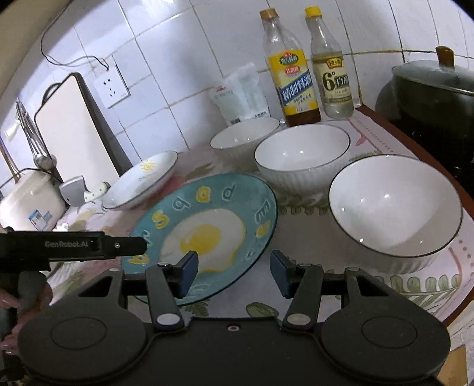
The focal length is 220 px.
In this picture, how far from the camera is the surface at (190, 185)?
13.0 inches
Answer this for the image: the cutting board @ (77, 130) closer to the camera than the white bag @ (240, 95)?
Nope
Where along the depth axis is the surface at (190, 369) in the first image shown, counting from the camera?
1.6 inches
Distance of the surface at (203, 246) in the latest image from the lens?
10.2 inches
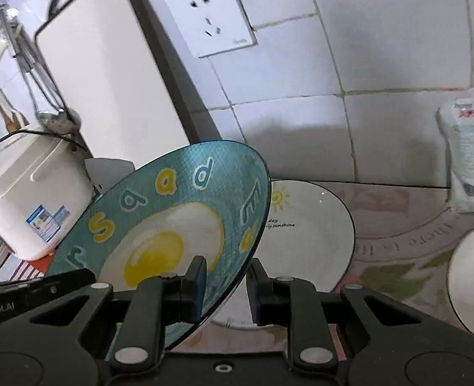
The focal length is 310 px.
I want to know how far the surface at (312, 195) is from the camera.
14.8 inches
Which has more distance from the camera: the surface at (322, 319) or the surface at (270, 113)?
The surface at (270, 113)
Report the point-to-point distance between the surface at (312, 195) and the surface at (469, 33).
10.3 inches
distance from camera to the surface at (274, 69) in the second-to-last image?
14.5 inches
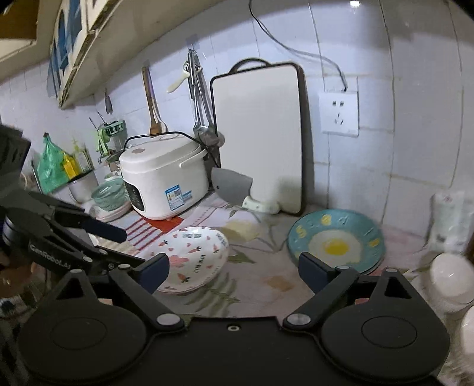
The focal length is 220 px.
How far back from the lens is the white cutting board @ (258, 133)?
20.9 inches
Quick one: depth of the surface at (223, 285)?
16.1 inches
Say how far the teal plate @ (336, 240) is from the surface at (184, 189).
16.9 inches
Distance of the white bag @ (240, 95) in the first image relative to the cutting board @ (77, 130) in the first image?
18.5 inches
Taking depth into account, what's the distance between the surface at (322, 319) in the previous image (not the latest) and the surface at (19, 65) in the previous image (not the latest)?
26.1 inches
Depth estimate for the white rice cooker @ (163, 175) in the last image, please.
22.4 inches
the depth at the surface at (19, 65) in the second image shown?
18.6 inches
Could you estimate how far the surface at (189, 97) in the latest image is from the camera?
26.4 inches
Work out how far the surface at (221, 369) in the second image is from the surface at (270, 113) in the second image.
14.5 inches
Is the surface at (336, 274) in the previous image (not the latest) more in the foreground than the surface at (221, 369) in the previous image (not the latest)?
Nope
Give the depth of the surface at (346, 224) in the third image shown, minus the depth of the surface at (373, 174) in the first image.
10.3 inches
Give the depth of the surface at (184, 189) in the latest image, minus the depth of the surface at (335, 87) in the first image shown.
10.4 inches
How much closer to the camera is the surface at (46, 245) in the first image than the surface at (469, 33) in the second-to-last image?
3.5 inches
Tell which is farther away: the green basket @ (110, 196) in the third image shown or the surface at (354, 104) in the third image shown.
The green basket @ (110, 196) in the third image shown
